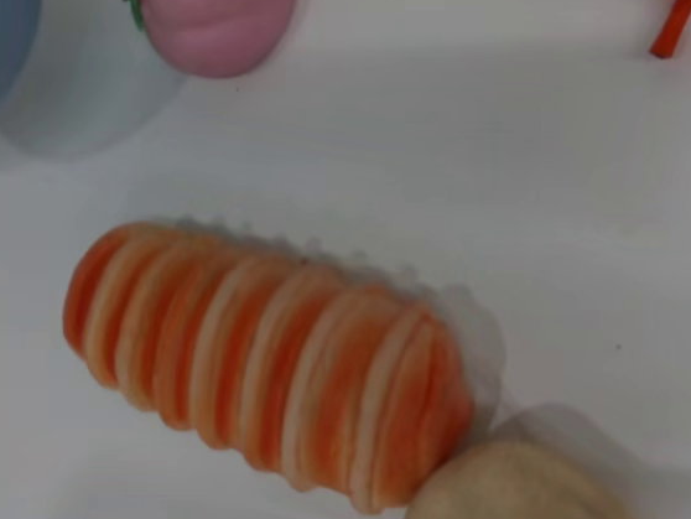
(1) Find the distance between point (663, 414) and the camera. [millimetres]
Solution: Its depth is about 222 mm.
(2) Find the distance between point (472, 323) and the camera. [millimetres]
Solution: Its depth is about 246 mm.
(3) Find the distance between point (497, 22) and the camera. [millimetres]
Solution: Its depth is about 250 mm.
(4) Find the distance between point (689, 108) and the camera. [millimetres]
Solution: Its depth is about 227 mm.
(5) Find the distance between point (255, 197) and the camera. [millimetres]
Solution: Its depth is about 282 mm.
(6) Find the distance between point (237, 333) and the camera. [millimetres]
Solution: Its depth is about 225 mm.
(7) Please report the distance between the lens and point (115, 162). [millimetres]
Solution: 311 mm or so.
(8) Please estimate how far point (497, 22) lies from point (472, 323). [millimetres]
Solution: Roughly 100 mm in a straight line.
